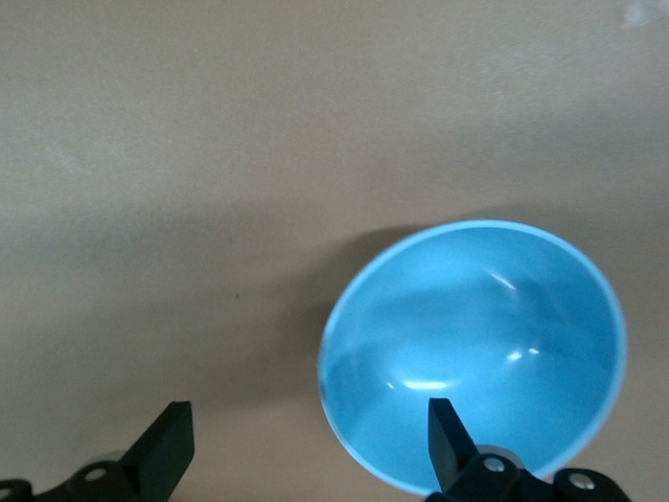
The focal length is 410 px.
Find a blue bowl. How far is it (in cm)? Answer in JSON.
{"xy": [484, 314], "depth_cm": 22.1}
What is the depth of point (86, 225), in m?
0.215
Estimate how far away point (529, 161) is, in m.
0.212
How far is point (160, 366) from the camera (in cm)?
23.5
